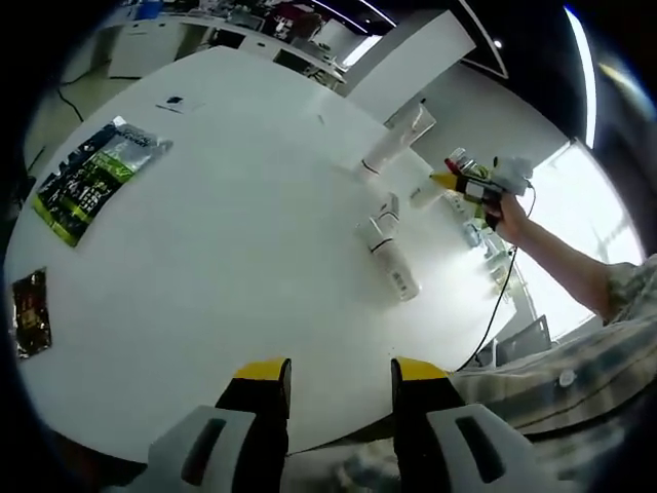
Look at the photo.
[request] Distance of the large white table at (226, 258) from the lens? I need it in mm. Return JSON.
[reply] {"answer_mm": 158}
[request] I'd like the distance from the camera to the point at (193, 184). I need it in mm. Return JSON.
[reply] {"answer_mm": 164}
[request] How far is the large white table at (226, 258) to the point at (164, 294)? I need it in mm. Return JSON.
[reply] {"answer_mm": 59}
